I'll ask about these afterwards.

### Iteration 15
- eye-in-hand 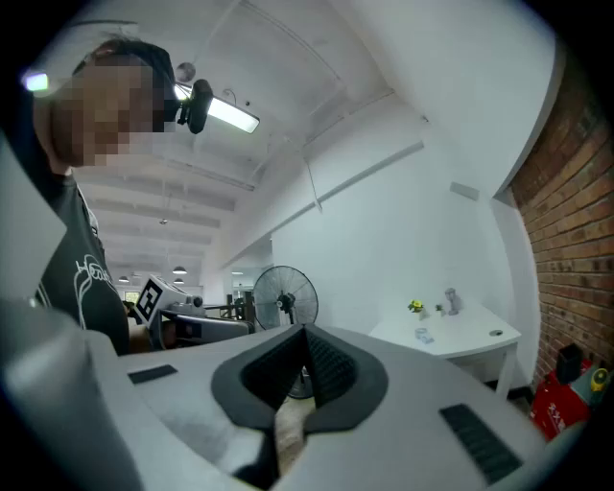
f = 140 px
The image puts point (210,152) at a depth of 1.8 m.

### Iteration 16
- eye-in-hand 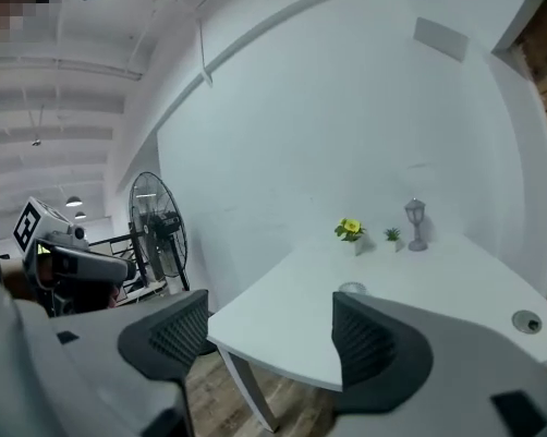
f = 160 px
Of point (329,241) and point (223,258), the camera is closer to point (329,241).
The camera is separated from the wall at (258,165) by 0.9 m.

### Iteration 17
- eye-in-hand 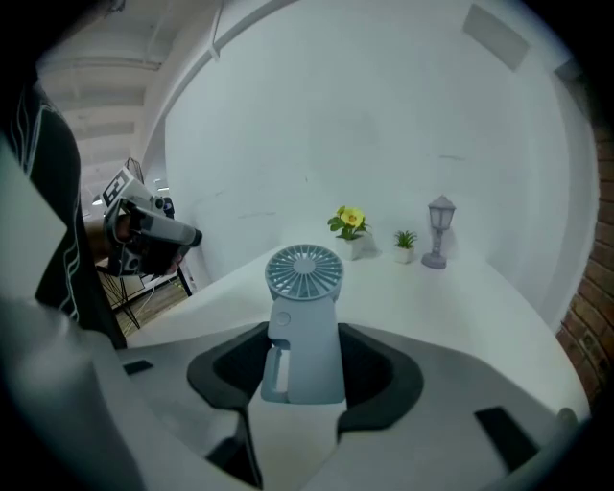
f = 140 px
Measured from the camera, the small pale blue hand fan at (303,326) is 0.1 m away.
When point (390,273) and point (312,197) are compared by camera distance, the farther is point (312,197).

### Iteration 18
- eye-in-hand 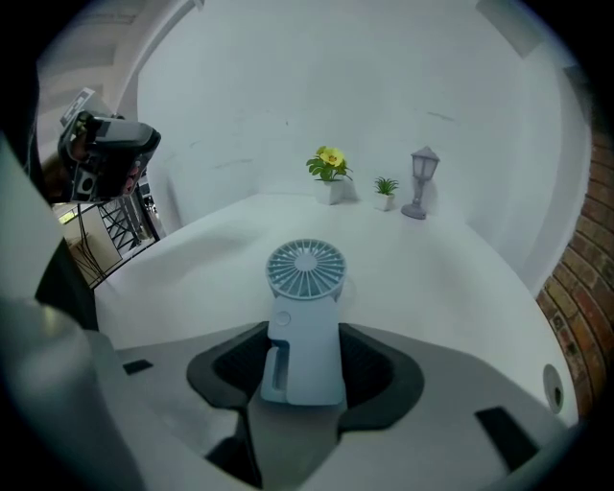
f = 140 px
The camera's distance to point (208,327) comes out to 0.1 m.
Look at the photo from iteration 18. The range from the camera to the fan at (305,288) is 0.1 m.
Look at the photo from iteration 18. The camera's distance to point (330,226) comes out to 0.3 m.
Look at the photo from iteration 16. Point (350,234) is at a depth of 0.6 m.
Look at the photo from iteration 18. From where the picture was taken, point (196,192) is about 0.7 m away.
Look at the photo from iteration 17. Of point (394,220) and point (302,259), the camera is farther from point (394,220).
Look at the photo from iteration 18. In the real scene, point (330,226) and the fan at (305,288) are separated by 0.2 m, point to point.
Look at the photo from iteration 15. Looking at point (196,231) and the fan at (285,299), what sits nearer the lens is the fan at (285,299).
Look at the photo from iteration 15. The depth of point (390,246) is 1.1 m.
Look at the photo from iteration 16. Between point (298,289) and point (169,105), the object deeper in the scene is point (169,105).
